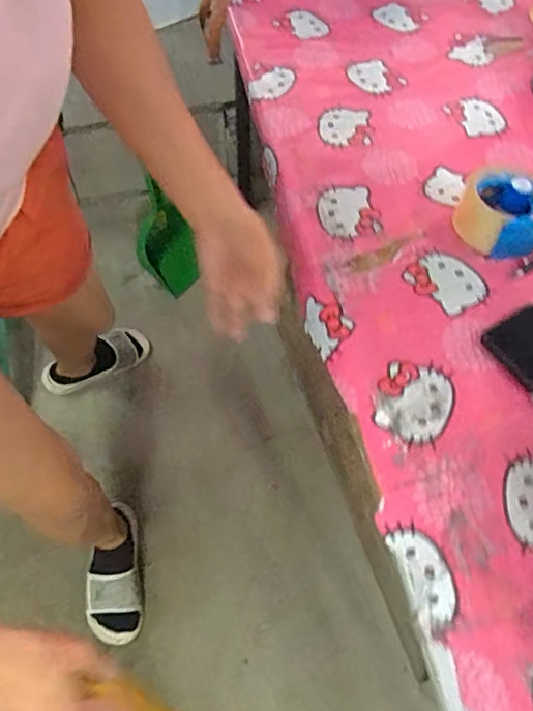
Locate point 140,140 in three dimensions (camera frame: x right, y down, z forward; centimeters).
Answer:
(-10.7, -18.4, 50.1)

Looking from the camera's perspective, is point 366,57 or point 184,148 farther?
point 366,57

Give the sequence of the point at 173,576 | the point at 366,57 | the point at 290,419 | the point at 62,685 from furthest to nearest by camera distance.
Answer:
1. the point at 290,419
2. the point at 173,576
3. the point at 366,57
4. the point at 62,685

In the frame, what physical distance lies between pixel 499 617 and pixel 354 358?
0.827ft

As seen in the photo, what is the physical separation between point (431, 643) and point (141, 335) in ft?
3.897

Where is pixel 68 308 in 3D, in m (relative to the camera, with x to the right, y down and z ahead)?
(-0.300, -0.072, 0.904)

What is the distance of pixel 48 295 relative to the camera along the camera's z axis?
2.341ft

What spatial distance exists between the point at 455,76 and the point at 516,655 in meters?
0.772

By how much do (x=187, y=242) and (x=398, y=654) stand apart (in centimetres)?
109.7

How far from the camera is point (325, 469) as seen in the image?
1.356m

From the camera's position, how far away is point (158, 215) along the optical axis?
1.618 meters

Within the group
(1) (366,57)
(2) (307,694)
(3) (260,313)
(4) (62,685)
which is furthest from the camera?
(2) (307,694)

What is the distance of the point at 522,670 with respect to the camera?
17.31 inches

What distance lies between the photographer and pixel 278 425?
1419 mm

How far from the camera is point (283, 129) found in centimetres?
77.5

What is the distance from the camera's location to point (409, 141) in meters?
0.764

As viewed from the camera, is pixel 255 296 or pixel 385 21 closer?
pixel 255 296

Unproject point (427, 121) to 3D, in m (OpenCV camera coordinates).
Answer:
(0.220, -0.319, 0.793)

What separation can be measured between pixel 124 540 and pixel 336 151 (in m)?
0.833

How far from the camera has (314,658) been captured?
115.6 centimetres

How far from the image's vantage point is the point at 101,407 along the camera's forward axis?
1426 mm

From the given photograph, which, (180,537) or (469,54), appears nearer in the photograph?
(469,54)

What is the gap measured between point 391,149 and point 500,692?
1.972ft
